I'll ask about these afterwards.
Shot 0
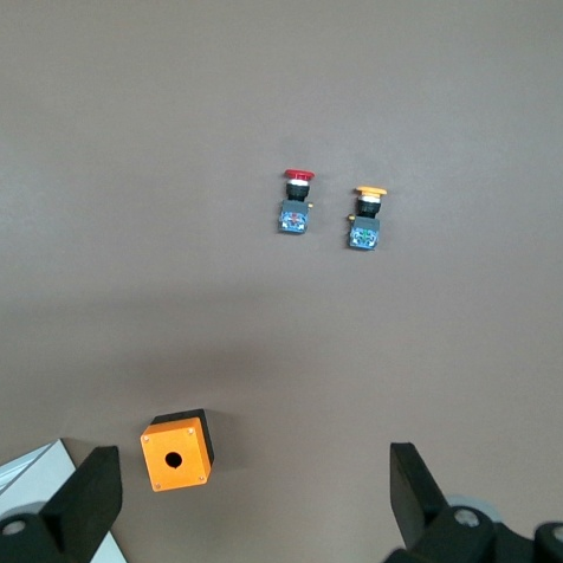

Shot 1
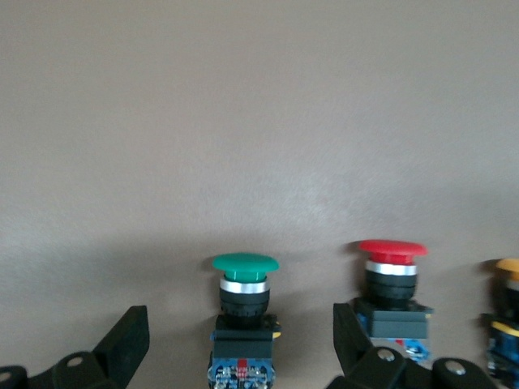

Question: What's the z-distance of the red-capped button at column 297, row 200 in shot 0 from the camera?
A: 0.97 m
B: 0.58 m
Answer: B: 0.58 m

